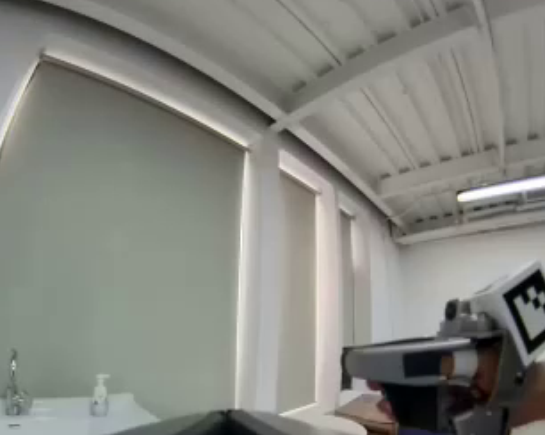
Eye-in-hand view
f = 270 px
Does the gap between the lens and pixel (31, 220) exceed 8 feet? True or false?
=> False
What is the depth value of pixel (61, 70)?
=> Around 4 feet.
Depth order question: does pixel (428, 159) come after pixel (146, 147) going away from the camera? True or false?
=> True
From where the camera stands, is pixel (134, 382) or pixel (132, 116) closer?
=> Pixel (134, 382) is closer.
Tell me the distance from the viewpoint to pixel (173, 403).
=> Somewhere near 4 feet.
Length of the straight line joining pixel (146, 147) and pixel (428, 159)?
=> Estimated: 10 feet.
